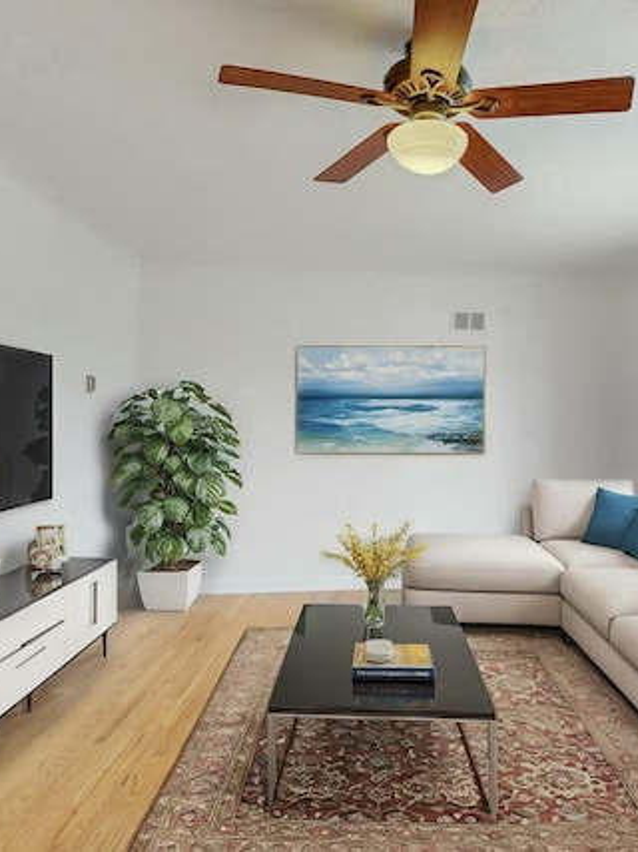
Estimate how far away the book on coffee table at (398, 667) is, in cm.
226.4
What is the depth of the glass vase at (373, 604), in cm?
265.0
